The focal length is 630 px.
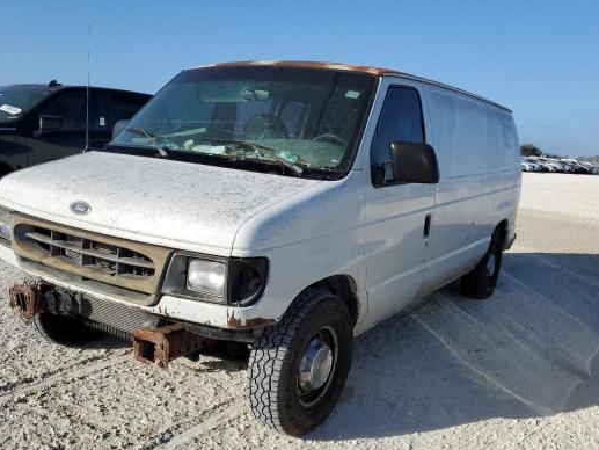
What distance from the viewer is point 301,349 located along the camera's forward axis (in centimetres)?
327

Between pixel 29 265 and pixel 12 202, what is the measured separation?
1.22 feet

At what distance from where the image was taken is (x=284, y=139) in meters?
3.81

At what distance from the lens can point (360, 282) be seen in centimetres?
375

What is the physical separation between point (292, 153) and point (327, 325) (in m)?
1.02

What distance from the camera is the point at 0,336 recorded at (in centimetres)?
448

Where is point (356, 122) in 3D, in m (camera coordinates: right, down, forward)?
(0.34, -0.62, 3.80)

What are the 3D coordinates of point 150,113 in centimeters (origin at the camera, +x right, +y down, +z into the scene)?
(-107, -80, 447)

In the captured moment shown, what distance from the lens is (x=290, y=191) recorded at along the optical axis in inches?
126

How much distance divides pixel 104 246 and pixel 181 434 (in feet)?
3.60

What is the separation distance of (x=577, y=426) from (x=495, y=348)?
1.35 m

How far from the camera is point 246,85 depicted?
4.23m

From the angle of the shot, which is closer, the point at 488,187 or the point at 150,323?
the point at 150,323

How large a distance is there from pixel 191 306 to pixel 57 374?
1595 mm

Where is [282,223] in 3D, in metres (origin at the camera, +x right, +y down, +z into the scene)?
(-0.08, -0.01, 2.95)

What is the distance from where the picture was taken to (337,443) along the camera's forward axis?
342 centimetres

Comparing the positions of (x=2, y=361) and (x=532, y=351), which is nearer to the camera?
(x=2, y=361)

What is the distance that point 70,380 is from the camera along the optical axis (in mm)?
3869

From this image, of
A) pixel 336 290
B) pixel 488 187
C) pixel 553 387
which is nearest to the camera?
pixel 336 290

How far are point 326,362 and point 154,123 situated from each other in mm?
2015

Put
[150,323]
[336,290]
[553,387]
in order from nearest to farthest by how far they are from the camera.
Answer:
[150,323] → [336,290] → [553,387]

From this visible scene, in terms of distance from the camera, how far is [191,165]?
3.67 metres

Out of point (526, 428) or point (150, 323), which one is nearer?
point (150, 323)
